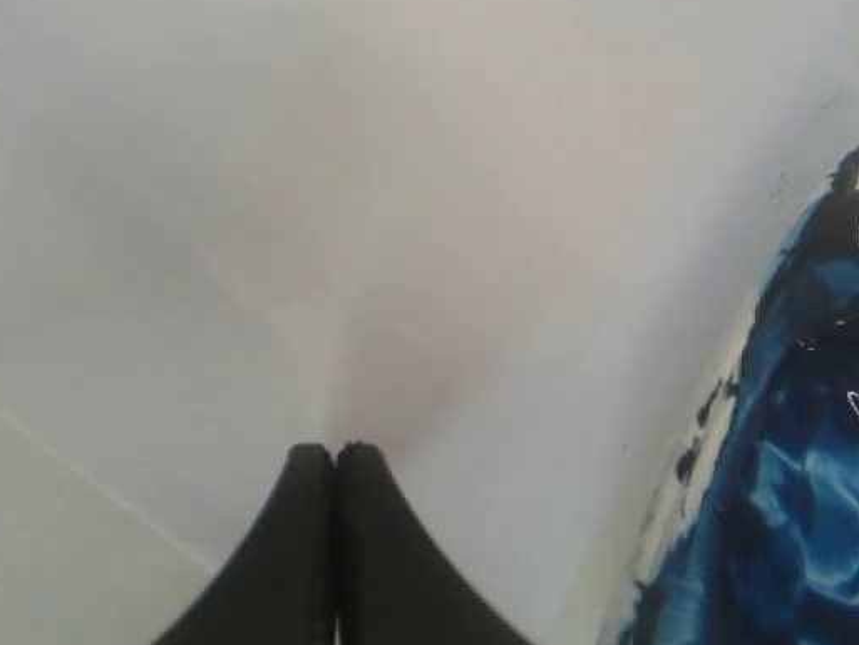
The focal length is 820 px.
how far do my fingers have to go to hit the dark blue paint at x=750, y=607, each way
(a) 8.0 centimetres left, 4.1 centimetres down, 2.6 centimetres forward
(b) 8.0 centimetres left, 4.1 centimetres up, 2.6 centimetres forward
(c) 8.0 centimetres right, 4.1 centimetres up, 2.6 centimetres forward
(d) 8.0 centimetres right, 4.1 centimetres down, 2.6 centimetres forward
(d)
